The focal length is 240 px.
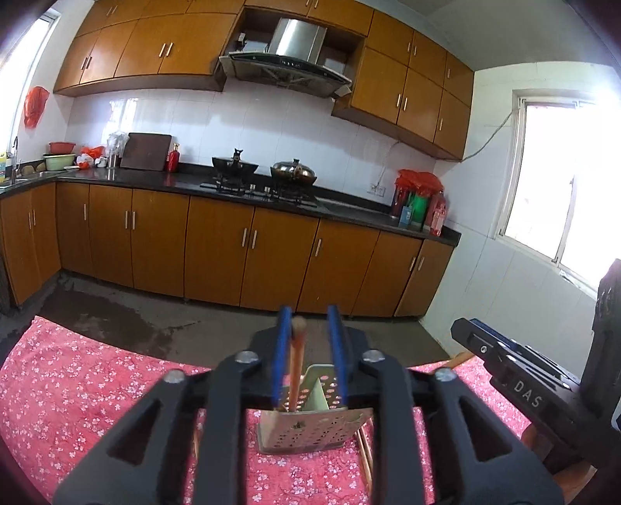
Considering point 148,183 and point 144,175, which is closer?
point 148,183

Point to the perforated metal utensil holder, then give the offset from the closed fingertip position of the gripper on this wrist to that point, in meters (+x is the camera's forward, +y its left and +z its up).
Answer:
(311, 427), offset (0.088, -0.002, -0.163)

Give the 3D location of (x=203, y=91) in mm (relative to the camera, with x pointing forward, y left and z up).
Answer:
(1418, 827, 1267)

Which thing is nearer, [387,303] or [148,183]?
[148,183]

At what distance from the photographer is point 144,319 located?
45.90 inches

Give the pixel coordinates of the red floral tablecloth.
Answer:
[78, 389]

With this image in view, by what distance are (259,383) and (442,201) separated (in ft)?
6.79

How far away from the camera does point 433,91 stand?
1397mm

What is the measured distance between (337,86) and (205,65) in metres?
0.89

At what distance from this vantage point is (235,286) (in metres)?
1.45

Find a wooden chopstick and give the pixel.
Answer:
(296, 359)

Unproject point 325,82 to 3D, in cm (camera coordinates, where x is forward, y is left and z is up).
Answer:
(128.9, -11.1, 114.0)

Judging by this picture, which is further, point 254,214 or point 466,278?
point 466,278

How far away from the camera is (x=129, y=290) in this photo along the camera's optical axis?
1.34 meters

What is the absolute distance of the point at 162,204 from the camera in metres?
1.17

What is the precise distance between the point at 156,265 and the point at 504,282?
2.29 meters

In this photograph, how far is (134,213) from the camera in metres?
1.13

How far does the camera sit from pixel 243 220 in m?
1.31

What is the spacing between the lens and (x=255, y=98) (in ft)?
5.03

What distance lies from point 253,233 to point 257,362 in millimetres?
1318
